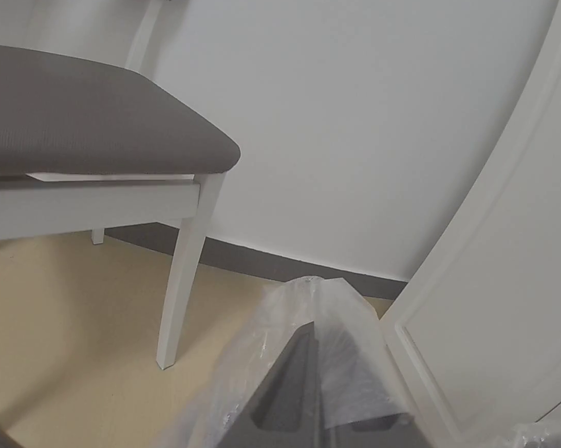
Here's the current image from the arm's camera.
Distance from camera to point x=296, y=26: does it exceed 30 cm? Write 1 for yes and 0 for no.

1

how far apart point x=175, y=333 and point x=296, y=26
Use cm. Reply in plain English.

The distance separating point x=175, y=333 and point x=296, y=26 is roughly 63 cm.

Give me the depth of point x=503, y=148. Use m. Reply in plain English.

Point x=503, y=148 appears at a camera distance of 0.40 m.

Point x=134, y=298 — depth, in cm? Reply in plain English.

From the viewpoint of this photo, point x=134, y=298 is 57 cm away.

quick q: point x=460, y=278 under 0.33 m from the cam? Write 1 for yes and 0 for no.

0

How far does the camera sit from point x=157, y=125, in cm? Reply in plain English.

The range from the camera to point x=157, y=125 is 23 cm.

